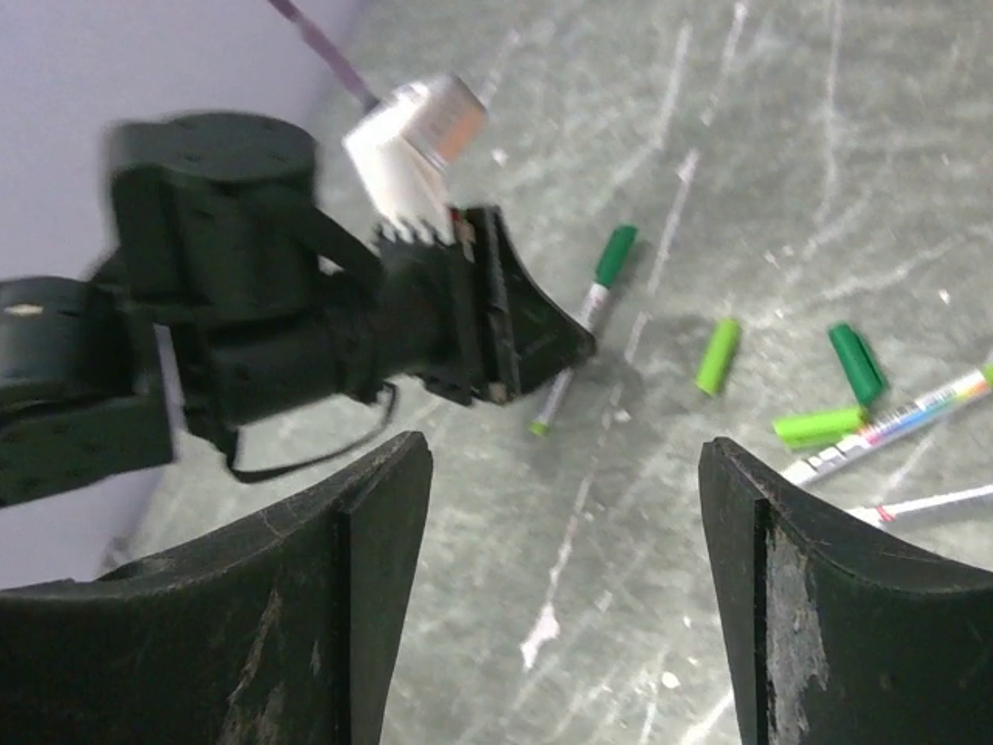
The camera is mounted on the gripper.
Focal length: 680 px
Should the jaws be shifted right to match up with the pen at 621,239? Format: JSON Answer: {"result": true}
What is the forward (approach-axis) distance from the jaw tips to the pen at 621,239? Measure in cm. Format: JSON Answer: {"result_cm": 25.5}
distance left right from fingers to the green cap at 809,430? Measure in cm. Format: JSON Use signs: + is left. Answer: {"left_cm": -10.9}
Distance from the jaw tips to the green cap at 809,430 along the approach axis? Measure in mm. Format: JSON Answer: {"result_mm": 103}
